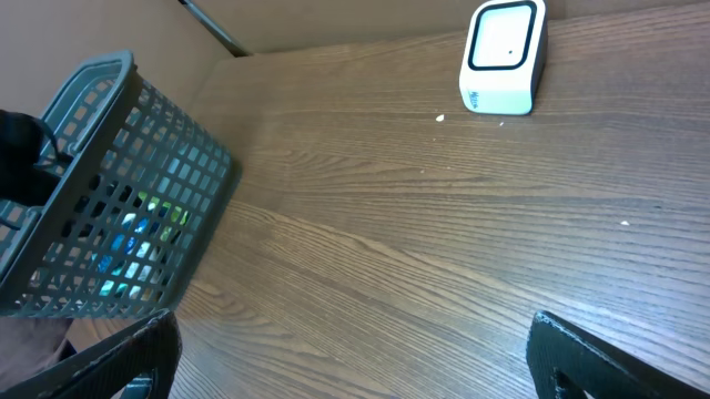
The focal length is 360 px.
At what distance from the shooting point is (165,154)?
594 mm

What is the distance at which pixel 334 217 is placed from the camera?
0.56 meters

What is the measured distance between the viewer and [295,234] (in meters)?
0.59

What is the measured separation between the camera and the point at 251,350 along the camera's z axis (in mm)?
542

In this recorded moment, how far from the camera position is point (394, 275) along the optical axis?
0.47 metres

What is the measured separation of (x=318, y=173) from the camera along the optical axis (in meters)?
0.62

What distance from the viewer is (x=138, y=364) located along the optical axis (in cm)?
7.7

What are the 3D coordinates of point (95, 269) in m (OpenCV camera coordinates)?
(-0.392, 0.111, 0.546)

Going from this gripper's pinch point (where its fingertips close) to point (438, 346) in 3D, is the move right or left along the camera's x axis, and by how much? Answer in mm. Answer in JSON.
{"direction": "right", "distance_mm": 99}

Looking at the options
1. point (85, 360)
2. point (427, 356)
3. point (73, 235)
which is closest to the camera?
point (85, 360)

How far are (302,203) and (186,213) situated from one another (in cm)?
21.7

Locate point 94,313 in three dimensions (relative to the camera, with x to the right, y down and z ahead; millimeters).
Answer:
(-403, 181, 559)

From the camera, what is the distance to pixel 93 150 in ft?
1.64

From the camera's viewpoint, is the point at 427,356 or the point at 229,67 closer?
the point at 427,356

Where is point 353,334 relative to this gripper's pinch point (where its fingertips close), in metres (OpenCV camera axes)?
(0.002, 0.142, 0.371)

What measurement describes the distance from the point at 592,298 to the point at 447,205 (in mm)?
188

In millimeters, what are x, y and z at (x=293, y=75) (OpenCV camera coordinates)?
(-129, -270, 796)

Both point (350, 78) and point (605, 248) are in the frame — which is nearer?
point (605, 248)

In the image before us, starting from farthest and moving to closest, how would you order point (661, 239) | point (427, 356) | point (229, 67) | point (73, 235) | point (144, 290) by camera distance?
point (229, 67)
point (144, 290)
point (73, 235)
point (427, 356)
point (661, 239)

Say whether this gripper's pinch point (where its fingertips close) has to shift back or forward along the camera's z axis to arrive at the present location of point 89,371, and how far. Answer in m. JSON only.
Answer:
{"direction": "back", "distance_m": 0.031}

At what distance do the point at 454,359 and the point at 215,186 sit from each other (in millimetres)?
514

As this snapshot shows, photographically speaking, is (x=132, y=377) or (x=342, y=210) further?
(x=342, y=210)

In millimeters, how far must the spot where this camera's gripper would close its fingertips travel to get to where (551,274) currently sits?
356

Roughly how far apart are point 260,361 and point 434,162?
38.5cm

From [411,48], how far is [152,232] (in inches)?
21.59

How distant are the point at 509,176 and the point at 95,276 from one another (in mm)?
615

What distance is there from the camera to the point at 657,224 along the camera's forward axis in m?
0.35
